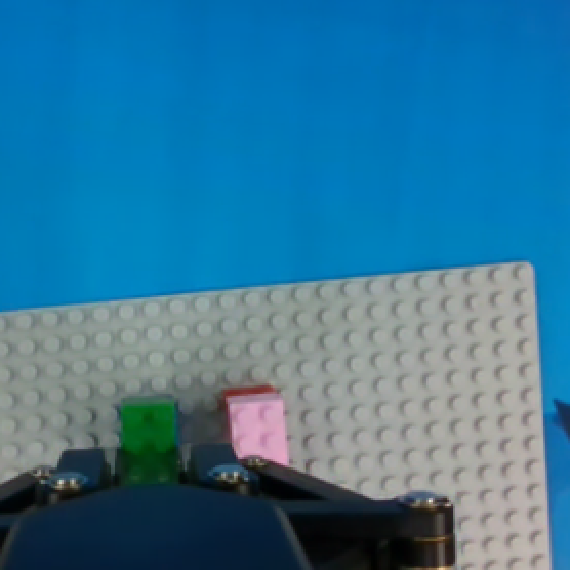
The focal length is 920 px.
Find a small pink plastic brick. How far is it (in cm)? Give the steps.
Location: (257, 411)
Edge pixels: (231, 433), (286, 427)
Span in pixels = √((286 - 231)² + (433 - 427)²) = 55 px
Actual span ≈ 1.7 cm
Depth = focal length × actual span / span in pixels = 920 × 1.7 / 55 = 28.4 cm
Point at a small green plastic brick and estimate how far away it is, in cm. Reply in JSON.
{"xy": [146, 411], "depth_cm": 27.7}
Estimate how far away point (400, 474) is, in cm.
30.1
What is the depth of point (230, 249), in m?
0.294
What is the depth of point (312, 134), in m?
0.295
